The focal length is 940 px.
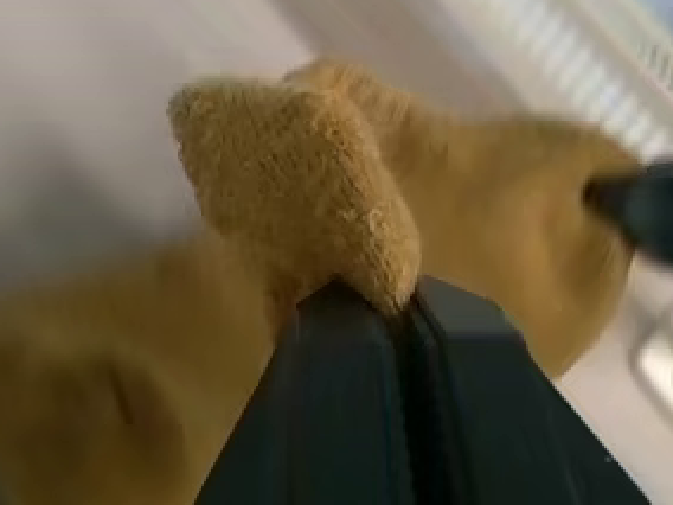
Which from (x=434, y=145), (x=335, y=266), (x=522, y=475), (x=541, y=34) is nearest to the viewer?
(x=522, y=475)

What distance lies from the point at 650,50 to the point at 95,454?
286 mm

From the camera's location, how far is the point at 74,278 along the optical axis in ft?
0.66

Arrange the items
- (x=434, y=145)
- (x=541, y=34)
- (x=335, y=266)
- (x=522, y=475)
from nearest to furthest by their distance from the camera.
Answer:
(x=522, y=475)
(x=335, y=266)
(x=434, y=145)
(x=541, y=34)

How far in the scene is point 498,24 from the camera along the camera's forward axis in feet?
1.34

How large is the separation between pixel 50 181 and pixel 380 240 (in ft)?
0.51

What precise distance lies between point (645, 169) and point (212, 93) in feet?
0.45

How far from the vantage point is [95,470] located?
159mm

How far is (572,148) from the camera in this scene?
21.0 cm

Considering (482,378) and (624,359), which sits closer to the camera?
(482,378)

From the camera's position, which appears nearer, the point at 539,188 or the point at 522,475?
the point at 522,475

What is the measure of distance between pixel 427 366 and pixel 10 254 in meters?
0.14

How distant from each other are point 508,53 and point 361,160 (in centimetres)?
33.4

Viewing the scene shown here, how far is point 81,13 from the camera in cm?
29.8

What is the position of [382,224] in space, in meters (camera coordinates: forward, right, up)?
(0.089, 0.004, 0.003)

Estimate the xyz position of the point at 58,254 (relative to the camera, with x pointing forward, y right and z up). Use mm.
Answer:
(207, -62, -1)

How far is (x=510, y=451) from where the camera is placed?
6.8 centimetres

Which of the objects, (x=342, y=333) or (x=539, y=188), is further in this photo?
(x=539, y=188)

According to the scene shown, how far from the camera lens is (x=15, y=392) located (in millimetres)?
160

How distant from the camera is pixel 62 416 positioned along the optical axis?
0.527 ft

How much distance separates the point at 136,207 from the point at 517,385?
0.593 feet

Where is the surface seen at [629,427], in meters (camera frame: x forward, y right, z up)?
(0.379, 0.117, -0.070)

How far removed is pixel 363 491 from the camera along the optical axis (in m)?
0.06
